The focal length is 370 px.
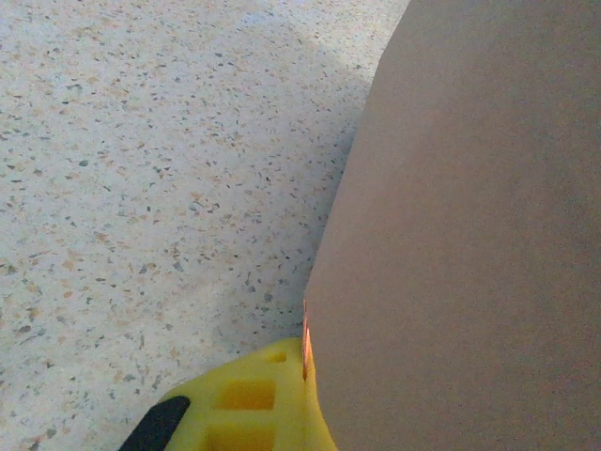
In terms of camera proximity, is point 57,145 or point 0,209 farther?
point 57,145

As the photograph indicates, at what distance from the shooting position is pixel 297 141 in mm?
199

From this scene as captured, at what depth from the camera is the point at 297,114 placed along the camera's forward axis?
0.212 m

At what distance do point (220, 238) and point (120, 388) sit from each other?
0.063 m

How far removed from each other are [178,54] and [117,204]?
0.106 metres

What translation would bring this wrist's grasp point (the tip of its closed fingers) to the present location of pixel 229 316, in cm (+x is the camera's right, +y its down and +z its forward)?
(-2.7, -0.1, 4.0)

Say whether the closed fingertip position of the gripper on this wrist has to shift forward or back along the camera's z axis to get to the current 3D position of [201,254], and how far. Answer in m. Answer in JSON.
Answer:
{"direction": "forward", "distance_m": 0.049}

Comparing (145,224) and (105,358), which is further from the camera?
(145,224)

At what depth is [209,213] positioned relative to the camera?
0.503 feet

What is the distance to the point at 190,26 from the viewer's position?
0.219 metres

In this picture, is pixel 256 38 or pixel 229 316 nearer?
pixel 229 316

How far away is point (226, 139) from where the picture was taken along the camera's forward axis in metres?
0.180

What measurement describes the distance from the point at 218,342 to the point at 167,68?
0.146 metres

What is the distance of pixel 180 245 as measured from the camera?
0.140 metres

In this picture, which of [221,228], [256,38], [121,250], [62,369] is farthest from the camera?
[256,38]

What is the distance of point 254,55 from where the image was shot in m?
0.228

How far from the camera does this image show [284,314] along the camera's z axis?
0.464 feet

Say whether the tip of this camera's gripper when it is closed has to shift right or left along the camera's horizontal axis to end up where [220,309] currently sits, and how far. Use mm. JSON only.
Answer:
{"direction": "left", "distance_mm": 30}

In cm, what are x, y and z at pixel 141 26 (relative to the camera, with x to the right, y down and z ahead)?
(-8.9, -11.0, 20.2)

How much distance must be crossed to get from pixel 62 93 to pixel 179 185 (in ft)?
0.217

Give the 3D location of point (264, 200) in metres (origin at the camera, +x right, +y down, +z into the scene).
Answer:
(-0.017, -0.011, 0.168)

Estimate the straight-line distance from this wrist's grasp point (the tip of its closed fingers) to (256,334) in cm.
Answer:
4.4

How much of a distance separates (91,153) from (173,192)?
3.6 centimetres

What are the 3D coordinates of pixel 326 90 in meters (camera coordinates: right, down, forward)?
(0.017, -0.088, 0.238)

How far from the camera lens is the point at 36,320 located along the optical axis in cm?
10.9

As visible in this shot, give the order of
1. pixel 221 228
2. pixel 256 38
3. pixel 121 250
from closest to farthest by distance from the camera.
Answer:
pixel 121 250 < pixel 221 228 < pixel 256 38
